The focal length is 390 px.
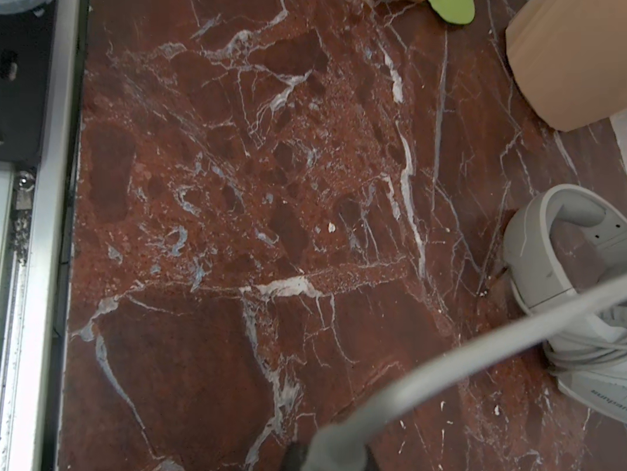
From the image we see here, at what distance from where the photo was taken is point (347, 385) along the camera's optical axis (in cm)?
24.4

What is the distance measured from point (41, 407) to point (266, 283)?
4.57 inches

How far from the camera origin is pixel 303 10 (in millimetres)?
314

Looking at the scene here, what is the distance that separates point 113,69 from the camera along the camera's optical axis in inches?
8.74

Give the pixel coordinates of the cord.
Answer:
(475, 350)

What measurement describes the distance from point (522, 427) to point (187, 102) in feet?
1.114

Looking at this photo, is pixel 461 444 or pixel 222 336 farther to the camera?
pixel 461 444

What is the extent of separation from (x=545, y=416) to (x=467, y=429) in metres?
0.101

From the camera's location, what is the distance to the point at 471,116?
0.401m

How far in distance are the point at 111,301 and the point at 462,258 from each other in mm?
265

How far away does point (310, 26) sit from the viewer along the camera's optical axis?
31.3 centimetres

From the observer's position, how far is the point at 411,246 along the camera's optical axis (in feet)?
1.002

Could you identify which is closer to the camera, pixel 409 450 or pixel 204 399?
pixel 204 399

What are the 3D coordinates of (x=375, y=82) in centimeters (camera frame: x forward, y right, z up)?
(33.7, 5.3, 12.2)

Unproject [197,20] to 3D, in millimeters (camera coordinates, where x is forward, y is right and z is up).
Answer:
(259, -75, 131)

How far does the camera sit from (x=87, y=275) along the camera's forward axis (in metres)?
0.189

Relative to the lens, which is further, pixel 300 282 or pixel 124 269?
pixel 300 282

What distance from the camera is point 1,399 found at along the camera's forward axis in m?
0.162
